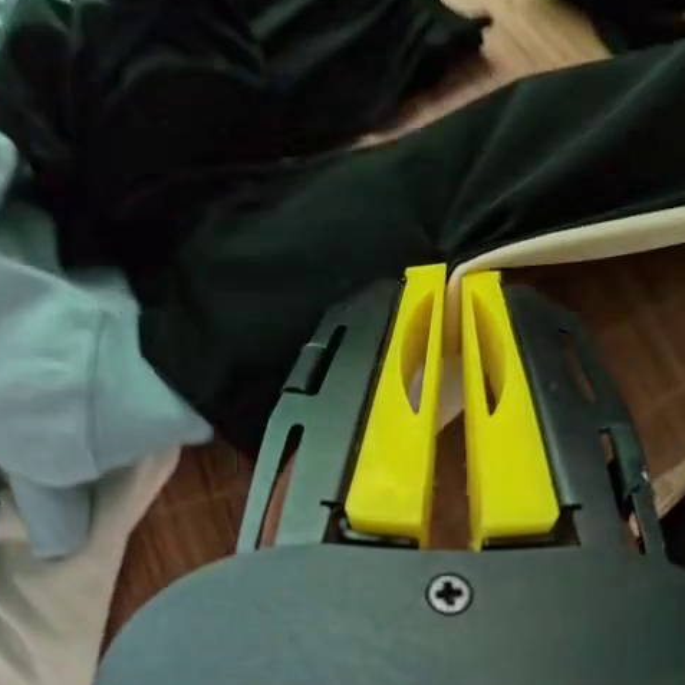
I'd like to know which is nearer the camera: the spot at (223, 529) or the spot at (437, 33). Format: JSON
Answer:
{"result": "spot at (223, 529)"}
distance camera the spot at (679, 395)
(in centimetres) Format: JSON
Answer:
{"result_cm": 23.4}
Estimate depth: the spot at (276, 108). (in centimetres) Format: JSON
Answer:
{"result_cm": 29.7}
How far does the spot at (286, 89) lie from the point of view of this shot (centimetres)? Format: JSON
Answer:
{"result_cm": 30.0}
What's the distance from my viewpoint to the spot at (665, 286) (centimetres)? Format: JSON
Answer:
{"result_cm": 25.6}
